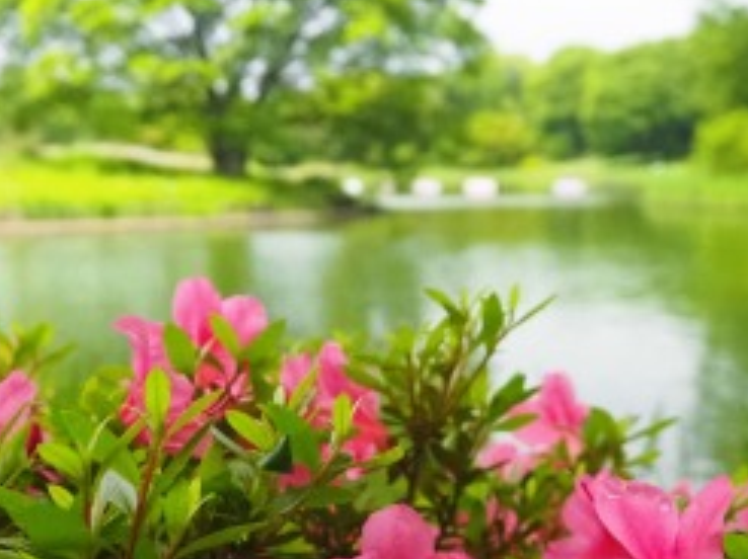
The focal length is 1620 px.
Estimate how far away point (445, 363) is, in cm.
47.7
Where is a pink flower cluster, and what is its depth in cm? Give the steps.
Pixel: (211, 356)
Opposite edges: (141, 423), (232, 296)
Span in pixels = sqrt((232 - 141)**2 + (423 - 296)**2) = 156 px
Real span ~ 4.7 cm
Distance from the camera = focal length * real span / span in pixels = 1620 * 4.7 / 156 = 48.8 cm
